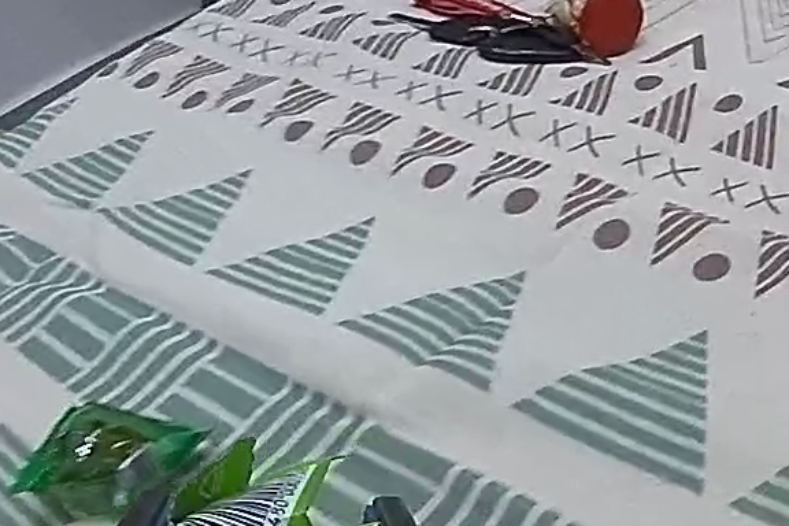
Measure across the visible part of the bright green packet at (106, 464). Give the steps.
Actual size ≈ 3.8 cm
Endpoints: (94, 515), (121, 409)
Size in pixels = √((121 - 94)² + (515 - 409)²) = 109 px
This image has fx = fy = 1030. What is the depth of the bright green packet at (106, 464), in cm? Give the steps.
Distance = focal length · actual size / size in pixels = 1030 · 3.8 / 109 = 35.9 cm
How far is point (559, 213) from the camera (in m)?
0.425
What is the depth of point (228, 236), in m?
0.476
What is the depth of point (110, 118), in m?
0.601
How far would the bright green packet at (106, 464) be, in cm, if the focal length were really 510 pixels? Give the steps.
Distance = focal length · actual size / size in pixels = 510 · 3.8 / 109 = 17.8 cm
